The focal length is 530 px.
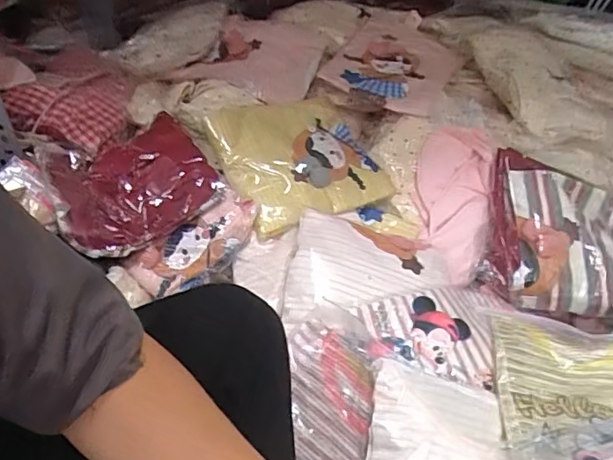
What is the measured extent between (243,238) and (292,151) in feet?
0.557

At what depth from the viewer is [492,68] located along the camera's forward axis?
1.004 m

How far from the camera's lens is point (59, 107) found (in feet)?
2.799

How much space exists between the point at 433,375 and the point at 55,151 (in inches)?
24.87

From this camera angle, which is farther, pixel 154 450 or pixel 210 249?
pixel 210 249

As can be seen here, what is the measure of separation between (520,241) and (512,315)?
13.1 centimetres

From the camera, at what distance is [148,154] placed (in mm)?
770

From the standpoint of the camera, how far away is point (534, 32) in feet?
3.432

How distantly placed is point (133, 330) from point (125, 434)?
0.224ft

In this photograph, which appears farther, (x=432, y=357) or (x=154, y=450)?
(x=432, y=357)

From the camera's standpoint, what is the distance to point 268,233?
0.751m

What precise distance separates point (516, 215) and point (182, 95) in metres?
0.557

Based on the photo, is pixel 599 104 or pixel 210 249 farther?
pixel 599 104

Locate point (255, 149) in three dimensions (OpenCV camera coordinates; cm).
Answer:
(-7.8, -12.4, 80.8)

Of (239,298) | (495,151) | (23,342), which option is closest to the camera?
(23,342)

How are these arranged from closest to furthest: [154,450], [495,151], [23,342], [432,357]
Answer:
[23,342] < [154,450] < [432,357] < [495,151]

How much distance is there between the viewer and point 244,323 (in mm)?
503

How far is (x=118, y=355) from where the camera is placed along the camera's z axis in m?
0.343

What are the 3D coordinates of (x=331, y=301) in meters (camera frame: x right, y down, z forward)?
(0.030, 0.087, 0.640)

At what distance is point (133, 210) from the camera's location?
2.457 feet

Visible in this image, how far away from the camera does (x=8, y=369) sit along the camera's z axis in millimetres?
292

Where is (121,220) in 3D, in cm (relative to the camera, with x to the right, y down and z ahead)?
(-26.3, -1.3, 74.3)

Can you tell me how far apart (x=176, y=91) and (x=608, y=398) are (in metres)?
0.746
